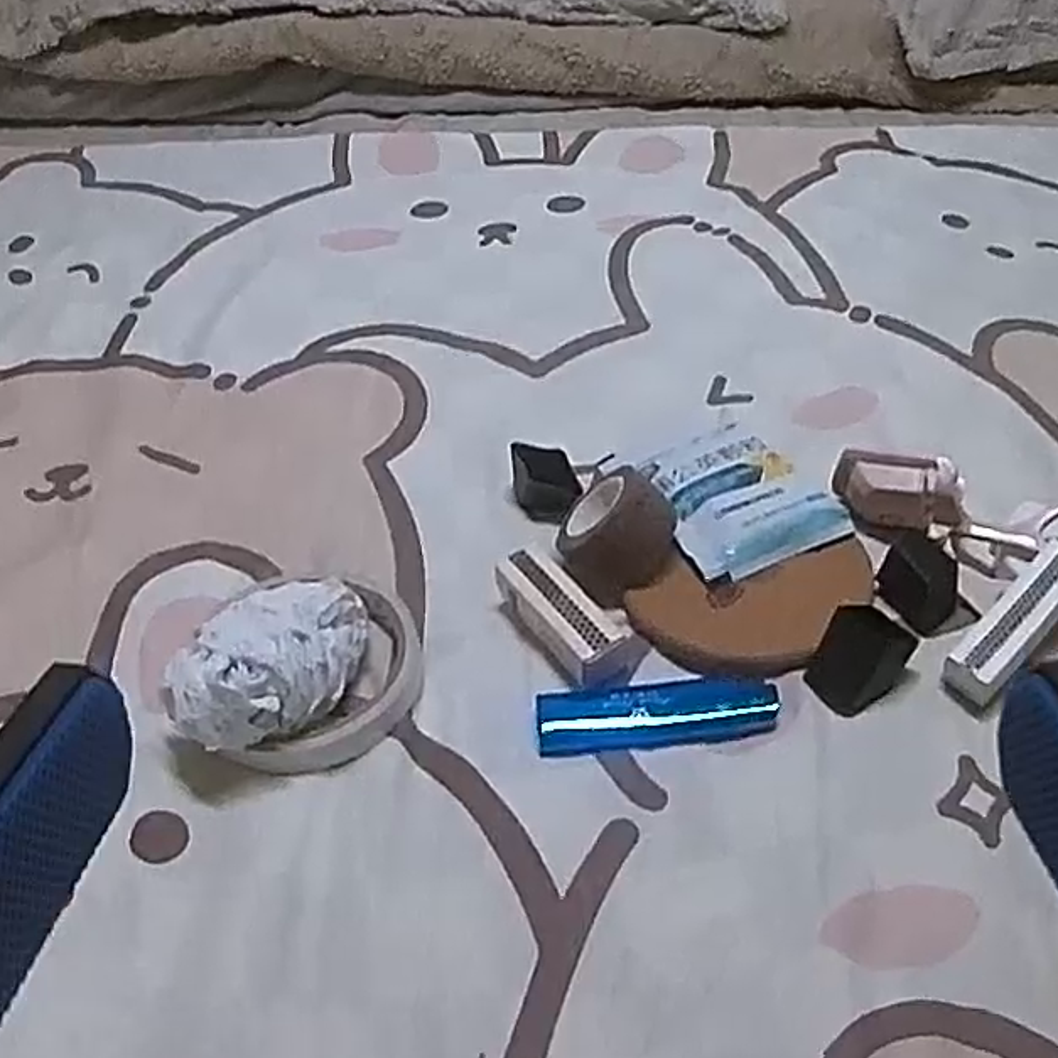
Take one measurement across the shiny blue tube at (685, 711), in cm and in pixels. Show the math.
Real span ≈ 8.1 cm
Edges: (537, 726), (780, 702)
Apparent span = √((780 - 537)² + (726 - 702)²) = 244 px
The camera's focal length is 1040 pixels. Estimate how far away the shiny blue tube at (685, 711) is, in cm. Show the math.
Depth = focal length × real span / apparent span = 1040 × 8.1 / 244 = 34.5 cm
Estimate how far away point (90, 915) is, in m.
0.26
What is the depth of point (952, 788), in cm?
29.9
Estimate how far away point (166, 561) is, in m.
0.40
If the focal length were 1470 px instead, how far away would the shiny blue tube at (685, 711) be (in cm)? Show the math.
Depth = focal length × real span / apparent span = 1470 × 8.1 / 244 = 48.8 cm
